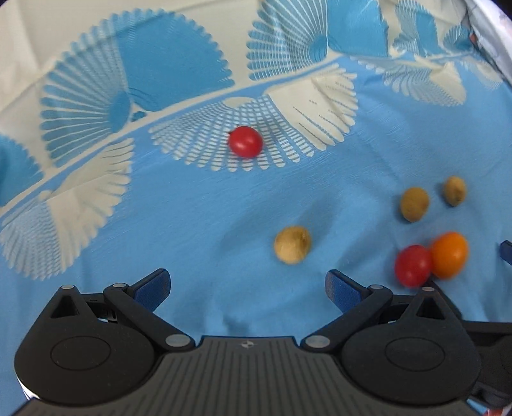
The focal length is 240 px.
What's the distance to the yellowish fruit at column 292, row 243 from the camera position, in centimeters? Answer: 15.2 centimeters
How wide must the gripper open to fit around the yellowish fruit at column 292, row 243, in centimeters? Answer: 2.4 centimeters
